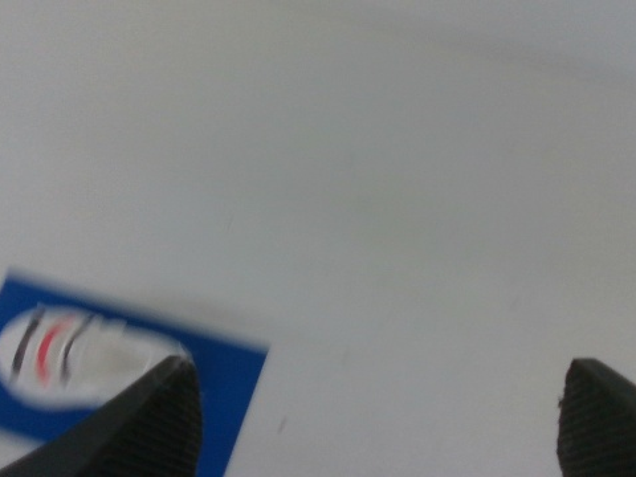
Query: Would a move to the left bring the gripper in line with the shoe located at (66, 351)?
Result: yes
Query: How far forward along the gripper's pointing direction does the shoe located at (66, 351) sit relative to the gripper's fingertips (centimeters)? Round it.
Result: About 24 centimeters.
